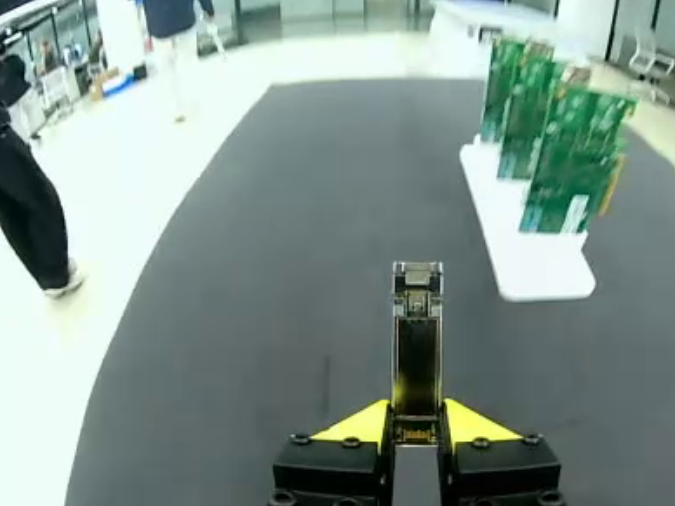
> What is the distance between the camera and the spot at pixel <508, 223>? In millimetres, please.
Approximately 305 mm.
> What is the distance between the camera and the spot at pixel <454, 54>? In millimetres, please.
Approximately 2268 mm.
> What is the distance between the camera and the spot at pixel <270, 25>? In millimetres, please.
Approximately 4880 mm.
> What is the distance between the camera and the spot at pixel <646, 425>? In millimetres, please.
Approximately 150 mm.
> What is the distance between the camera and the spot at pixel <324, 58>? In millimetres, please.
Approximately 3905 mm.
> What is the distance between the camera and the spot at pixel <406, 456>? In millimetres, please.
Approximately 175 mm.
